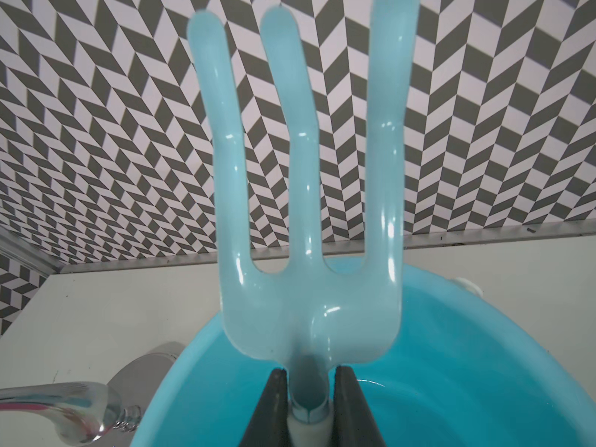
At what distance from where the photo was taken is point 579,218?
1.123 feet

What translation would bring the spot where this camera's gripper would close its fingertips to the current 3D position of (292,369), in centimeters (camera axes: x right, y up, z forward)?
(-0.5, 1.1, -1.5)

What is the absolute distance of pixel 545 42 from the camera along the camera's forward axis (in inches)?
8.46

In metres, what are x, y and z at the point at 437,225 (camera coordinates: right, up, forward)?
(0.207, -0.003, 0.375)

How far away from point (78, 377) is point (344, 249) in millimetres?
445

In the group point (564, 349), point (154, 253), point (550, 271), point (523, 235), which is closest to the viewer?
point (564, 349)

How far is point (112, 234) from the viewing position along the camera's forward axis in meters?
0.452

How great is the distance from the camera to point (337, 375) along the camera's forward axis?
8.2cm

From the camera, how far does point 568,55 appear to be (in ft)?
0.719

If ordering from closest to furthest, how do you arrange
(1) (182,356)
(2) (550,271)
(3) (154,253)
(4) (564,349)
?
(1) (182,356) → (4) (564,349) → (2) (550,271) → (3) (154,253)

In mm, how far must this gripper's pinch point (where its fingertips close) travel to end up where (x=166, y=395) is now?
101

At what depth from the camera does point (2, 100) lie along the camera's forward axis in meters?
0.285

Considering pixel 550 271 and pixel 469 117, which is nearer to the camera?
pixel 469 117

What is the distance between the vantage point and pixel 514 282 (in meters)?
0.320

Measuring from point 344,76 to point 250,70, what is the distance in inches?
3.59

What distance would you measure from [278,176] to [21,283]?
2.087 feet

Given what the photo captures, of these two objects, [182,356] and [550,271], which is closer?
[182,356]

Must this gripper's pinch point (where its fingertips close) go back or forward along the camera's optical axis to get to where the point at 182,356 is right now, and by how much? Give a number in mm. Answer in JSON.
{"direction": "forward", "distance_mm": 61}

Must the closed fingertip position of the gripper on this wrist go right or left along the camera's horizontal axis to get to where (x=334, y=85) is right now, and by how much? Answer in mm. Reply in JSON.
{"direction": "right", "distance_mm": 32}

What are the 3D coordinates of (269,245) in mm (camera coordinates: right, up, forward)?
(-49, -37, 442)

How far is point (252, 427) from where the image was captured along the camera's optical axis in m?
0.061

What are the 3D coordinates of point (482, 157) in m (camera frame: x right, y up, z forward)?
(0.212, 0.071, 0.293)

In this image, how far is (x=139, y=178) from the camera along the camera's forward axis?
35.5 centimetres

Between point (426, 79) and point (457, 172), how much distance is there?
0.122 meters

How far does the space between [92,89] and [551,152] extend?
504 millimetres

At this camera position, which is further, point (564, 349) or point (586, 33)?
point (564, 349)

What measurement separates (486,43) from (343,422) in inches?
11.31
